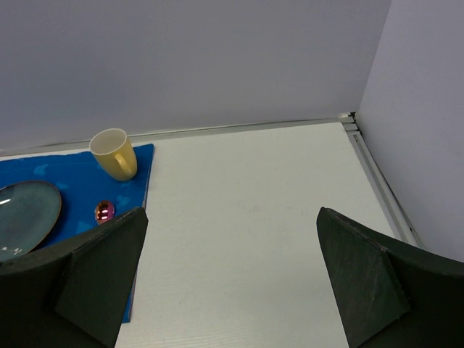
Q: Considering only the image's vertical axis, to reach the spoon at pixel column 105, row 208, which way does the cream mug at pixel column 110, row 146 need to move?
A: Down
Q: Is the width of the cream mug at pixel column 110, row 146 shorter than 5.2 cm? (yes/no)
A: No
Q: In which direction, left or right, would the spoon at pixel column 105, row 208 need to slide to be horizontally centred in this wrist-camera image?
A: Right
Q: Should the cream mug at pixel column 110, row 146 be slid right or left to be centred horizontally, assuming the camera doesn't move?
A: Right
